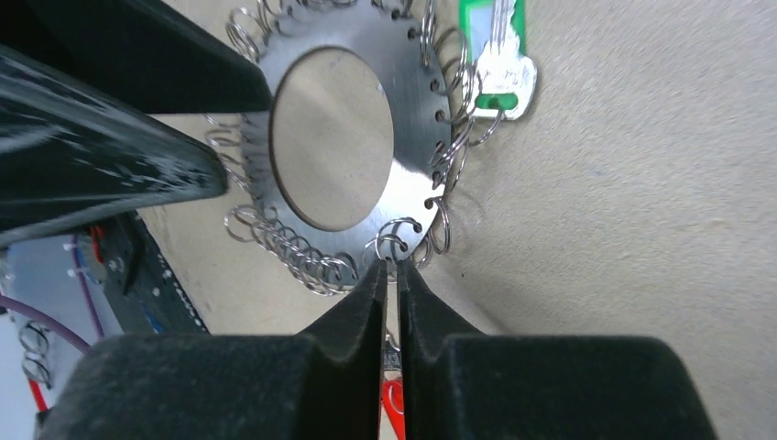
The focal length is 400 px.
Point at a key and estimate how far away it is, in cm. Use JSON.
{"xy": [506, 69], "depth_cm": 13.3}
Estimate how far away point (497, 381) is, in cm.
3.2
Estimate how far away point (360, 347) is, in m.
0.071
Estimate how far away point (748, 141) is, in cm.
10.1
